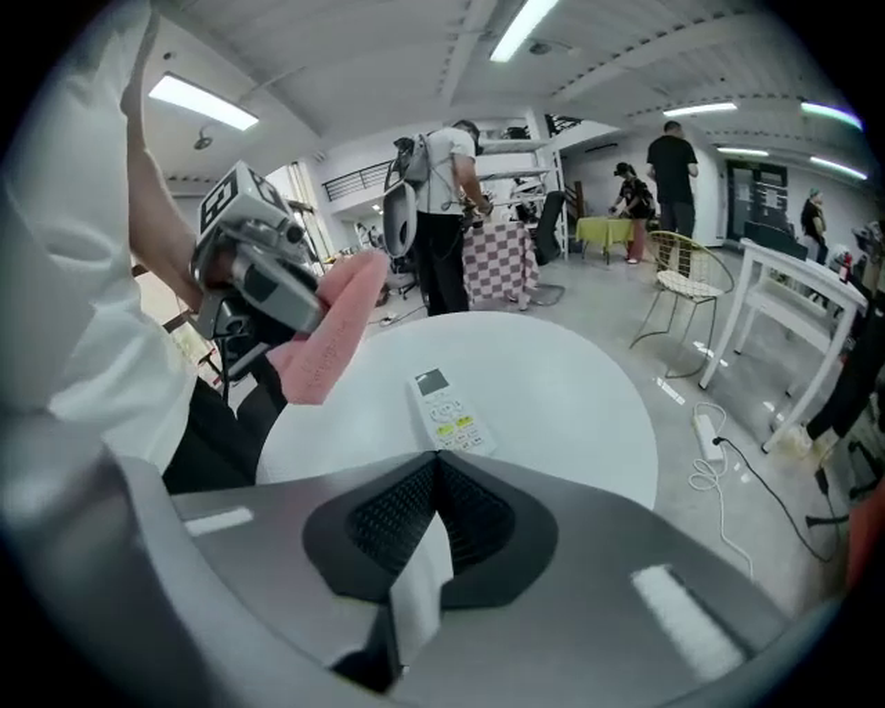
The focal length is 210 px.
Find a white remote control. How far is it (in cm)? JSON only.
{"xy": [452, 426], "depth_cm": 19.2}
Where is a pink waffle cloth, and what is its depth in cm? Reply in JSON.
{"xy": [309, 365], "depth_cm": 12.6}
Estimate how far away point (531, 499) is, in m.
0.063
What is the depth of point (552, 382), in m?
0.235
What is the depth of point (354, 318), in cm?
13.2
